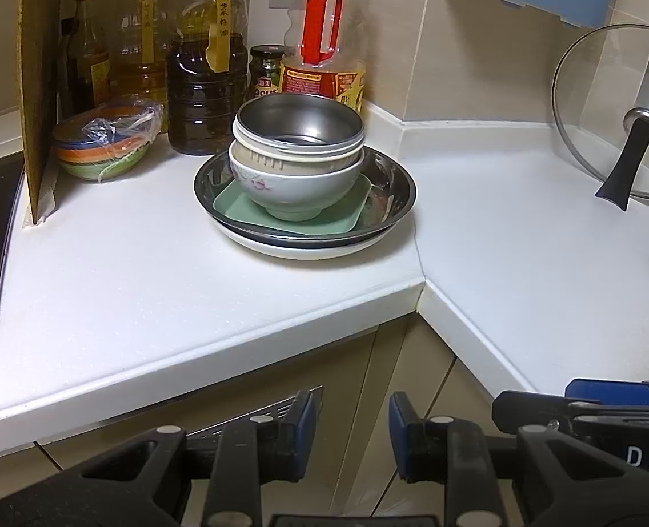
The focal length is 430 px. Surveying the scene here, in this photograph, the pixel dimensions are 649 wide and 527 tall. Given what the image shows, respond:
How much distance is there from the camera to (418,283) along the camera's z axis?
1.249 feet

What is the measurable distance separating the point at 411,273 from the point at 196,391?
0.22m

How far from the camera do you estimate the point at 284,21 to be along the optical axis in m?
0.61

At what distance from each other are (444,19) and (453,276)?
34.4 cm

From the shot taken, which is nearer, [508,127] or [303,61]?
[303,61]

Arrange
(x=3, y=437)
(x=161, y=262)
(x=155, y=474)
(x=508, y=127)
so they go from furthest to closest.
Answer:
(x=508, y=127) > (x=161, y=262) > (x=3, y=437) > (x=155, y=474)

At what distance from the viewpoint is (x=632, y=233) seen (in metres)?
0.53

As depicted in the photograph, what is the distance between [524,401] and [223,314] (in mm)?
240

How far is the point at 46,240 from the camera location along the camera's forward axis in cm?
39.3

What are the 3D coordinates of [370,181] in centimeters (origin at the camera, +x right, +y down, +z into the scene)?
(4.9, -9.0, 45.6)

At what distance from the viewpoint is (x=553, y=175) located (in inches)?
25.20

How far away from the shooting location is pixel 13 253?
0.37 meters

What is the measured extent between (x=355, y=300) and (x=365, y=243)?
51 mm

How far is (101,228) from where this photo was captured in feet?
1.35

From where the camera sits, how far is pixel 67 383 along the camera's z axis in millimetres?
264

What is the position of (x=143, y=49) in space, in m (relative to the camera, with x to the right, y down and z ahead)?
(-0.265, -0.312, 0.520)

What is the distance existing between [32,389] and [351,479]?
635mm

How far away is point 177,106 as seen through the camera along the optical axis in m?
0.52

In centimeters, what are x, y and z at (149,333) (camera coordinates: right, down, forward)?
(-13.8, 5.3, 31.0)

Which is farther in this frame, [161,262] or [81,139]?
[81,139]

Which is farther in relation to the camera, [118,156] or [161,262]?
[118,156]

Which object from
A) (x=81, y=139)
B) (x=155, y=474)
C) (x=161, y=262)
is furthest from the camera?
(x=81, y=139)

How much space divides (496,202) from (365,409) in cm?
33.0
